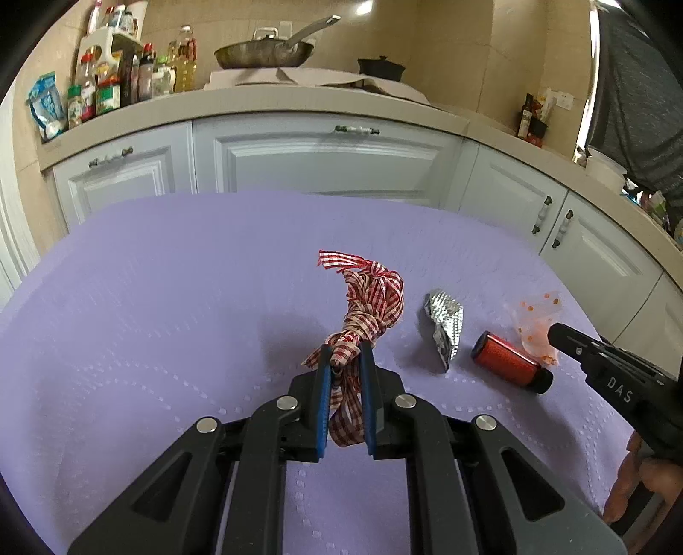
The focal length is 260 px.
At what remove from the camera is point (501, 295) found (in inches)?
9.41

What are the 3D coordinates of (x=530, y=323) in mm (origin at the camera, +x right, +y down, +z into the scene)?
(182, 36, 210)

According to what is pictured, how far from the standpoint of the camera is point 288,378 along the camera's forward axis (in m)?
0.149

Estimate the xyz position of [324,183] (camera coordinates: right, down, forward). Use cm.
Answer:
(-5.4, -26.8, 64.4)

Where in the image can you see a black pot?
(381, 68)

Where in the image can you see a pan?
(265,51)

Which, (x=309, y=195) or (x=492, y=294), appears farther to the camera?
(x=309, y=195)

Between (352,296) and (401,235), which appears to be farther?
(401,235)

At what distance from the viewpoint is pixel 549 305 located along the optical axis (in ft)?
0.787

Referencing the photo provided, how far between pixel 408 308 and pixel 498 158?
71.0 centimetres

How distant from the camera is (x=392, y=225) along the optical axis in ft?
1.034

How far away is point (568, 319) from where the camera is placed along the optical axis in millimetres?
226

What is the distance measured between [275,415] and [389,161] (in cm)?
73.4

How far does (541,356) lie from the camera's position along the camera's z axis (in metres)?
0.173

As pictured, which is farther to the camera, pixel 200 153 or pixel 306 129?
pixel 306 129

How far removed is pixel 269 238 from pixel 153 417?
202mm

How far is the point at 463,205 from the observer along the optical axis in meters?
0.800

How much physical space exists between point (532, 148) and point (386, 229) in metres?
0.578

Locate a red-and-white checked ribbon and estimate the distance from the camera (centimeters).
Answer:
[373,299], 13.7 centimeters

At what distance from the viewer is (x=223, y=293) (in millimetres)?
193
